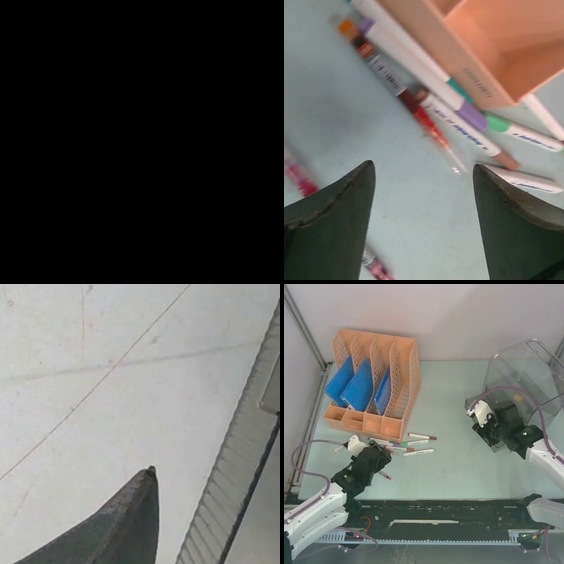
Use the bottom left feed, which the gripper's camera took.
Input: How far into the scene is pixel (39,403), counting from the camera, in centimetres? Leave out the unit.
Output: 27.2
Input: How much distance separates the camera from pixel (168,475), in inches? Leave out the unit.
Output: 11.2
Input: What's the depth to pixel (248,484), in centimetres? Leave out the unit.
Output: 18.0
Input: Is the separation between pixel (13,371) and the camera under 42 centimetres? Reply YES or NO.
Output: YES
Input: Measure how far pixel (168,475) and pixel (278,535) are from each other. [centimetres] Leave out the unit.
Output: 7.0
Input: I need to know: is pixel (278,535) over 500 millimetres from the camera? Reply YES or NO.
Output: NO
